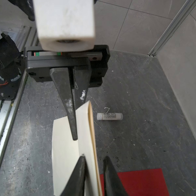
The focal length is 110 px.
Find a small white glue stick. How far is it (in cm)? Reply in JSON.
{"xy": [109, 117], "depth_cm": 40.7}
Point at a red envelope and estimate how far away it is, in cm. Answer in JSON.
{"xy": [140, 182], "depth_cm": 34.4}
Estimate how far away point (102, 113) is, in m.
0.406
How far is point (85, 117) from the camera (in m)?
0.096
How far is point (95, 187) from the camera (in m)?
0.076
